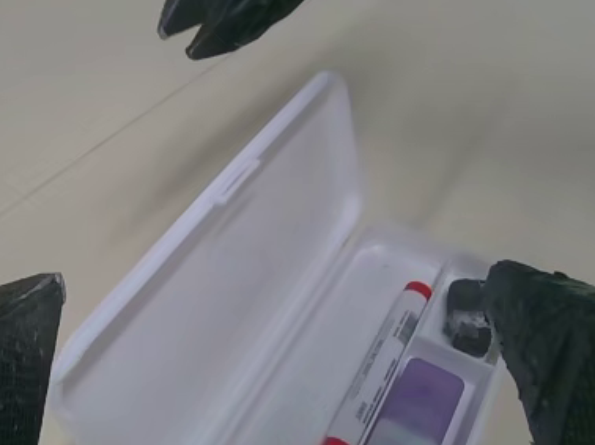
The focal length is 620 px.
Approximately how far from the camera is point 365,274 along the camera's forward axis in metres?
0.33

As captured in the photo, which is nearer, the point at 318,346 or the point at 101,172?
the point at 318,346

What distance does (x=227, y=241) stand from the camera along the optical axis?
9.48 inches

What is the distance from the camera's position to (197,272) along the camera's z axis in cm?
22.7

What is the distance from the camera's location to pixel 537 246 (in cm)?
35.0

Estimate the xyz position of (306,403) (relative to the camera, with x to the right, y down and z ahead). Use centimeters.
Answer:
(0.4, 8.0, 27.5)

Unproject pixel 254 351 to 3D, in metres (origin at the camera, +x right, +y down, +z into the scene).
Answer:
(-0.019, 0.057, 0.273)

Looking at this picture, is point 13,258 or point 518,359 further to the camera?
point 13,258

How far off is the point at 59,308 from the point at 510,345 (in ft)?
0.24

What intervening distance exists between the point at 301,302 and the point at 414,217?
0.09 m

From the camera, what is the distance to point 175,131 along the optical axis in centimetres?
40.9

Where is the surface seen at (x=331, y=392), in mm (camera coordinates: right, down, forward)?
(15, 76, 280)

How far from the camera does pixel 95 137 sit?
400 millimetres

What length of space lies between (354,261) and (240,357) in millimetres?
97

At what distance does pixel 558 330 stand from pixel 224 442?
19.7 centimetres

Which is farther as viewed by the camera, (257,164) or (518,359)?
(257,164)

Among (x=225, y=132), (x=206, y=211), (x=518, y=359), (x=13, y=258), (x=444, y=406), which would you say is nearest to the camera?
(x=518, y=359)

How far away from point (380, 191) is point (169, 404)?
0.643 feet

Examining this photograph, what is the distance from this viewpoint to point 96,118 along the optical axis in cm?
41.6

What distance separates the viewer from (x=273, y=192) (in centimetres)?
26.5

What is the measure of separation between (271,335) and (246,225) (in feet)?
0.21

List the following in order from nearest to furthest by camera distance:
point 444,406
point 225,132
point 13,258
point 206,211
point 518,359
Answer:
point 518,359
point 206,211
point 444,406
point 13,258
point 225,132

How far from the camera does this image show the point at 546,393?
0.288 feet
